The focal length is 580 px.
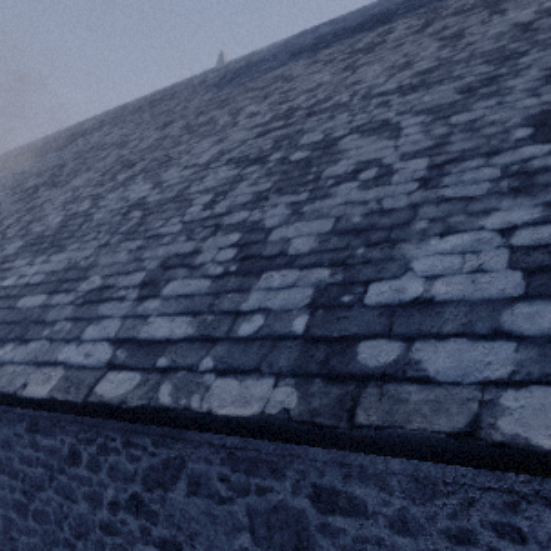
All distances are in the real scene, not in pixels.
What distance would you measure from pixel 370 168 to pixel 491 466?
327cm

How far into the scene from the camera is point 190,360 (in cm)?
462

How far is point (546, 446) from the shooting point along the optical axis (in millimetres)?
3022

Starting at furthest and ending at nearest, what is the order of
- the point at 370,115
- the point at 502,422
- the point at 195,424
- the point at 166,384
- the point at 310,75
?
the point at 310,75
the point at 370,115
the point at 166,384
the point at 195,424
the point at 502,422

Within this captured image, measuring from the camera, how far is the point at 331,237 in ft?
16.9

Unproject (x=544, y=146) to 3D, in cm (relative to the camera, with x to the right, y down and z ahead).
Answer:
(203, -104, 488)

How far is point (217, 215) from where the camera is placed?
6.46 meters

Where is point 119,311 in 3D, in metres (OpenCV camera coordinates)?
(-1.59, 0.35, 5.72)

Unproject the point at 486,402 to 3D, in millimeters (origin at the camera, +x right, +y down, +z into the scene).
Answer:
(1031, 621, 3321)

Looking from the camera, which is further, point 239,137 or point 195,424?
point 239,137

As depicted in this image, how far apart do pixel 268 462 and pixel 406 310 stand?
53.3 inches

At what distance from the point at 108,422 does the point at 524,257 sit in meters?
3.39

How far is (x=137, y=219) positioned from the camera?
7435 mm

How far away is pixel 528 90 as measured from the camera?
18.6 ft

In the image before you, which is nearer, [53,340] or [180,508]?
[180,508]

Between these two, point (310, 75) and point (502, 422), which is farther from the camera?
point (310, 75)

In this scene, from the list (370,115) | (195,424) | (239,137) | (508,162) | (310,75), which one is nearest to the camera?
(195,424)

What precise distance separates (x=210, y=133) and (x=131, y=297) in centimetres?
392

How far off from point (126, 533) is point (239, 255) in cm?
253

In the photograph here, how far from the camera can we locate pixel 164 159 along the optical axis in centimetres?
890

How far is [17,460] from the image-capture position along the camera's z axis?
557 centimetres

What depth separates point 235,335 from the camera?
183 inches

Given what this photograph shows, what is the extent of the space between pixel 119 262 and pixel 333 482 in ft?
12.5
